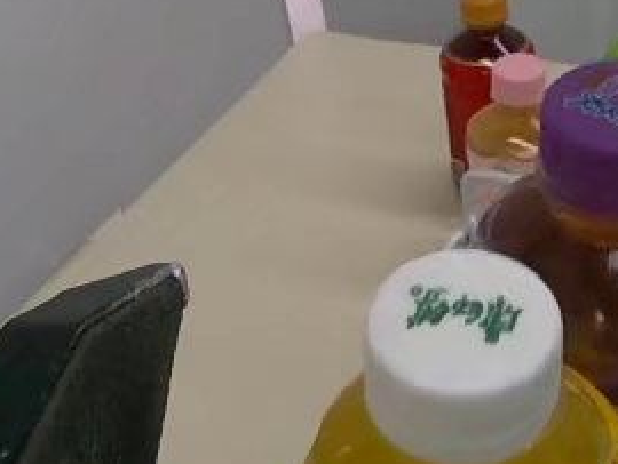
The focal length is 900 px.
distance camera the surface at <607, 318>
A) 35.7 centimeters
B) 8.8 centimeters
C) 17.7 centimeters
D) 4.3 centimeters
C
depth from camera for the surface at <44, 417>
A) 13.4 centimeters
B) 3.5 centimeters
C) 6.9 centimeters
C
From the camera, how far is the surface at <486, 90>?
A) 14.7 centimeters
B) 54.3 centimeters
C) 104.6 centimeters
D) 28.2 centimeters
B
